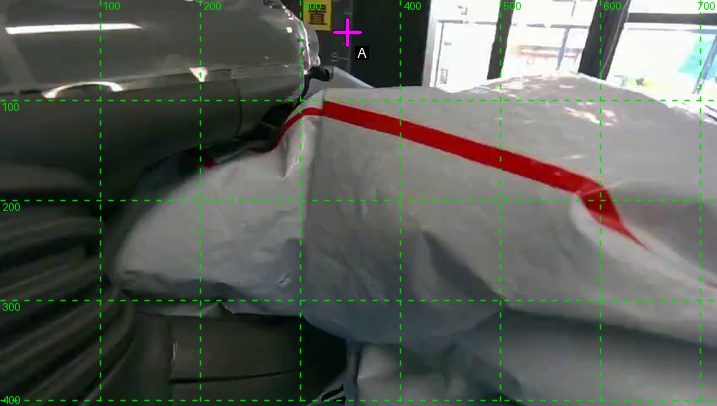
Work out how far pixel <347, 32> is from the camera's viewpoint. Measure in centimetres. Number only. 23.8
